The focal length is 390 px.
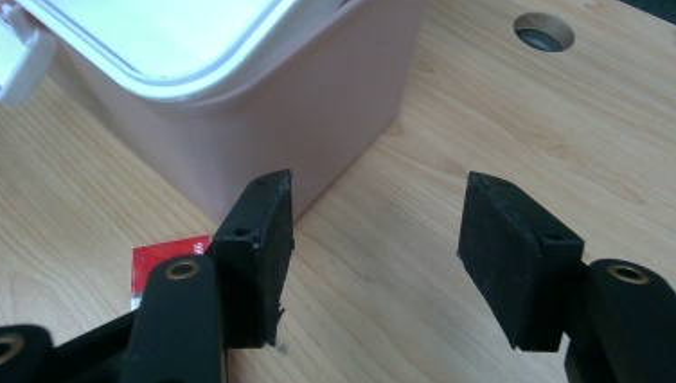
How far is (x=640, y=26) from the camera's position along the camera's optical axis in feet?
1.078

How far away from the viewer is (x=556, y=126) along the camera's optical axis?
273 mm

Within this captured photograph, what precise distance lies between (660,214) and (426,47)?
195 millimetres

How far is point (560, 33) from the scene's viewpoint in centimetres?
33.0

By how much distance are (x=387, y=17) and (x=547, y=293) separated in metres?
0.129

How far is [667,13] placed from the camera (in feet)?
4.269

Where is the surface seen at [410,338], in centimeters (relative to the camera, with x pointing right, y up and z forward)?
(3.7, -7.6, 20.2)

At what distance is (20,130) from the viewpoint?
26.1 cm

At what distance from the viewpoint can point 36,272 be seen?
21.5cm

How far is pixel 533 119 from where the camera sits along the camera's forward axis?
10.83 inches

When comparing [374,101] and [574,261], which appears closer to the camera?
[574,261]

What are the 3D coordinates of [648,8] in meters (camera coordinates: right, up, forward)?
(1.060, 0.627, 1.313)

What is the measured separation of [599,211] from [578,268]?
206 mm

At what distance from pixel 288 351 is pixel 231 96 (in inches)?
5.44

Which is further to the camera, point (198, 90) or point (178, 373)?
point (198, 90)

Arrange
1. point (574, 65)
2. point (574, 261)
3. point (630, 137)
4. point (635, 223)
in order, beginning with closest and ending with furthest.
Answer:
1. point (574, 261)
2. point (635, 223)
3. point (630, 137)
4. point (574, 65)

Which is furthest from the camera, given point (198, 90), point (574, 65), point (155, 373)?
point (574, 65)

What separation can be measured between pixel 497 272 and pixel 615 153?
237 millimetres

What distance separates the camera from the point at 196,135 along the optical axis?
12.9cm

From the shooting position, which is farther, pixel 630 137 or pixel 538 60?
pixel 538 60

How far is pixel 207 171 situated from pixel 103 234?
11.7 cm

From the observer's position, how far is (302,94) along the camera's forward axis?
14.6cm

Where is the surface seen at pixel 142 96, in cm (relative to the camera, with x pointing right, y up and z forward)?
(-5.5, 2.7, 11.0)
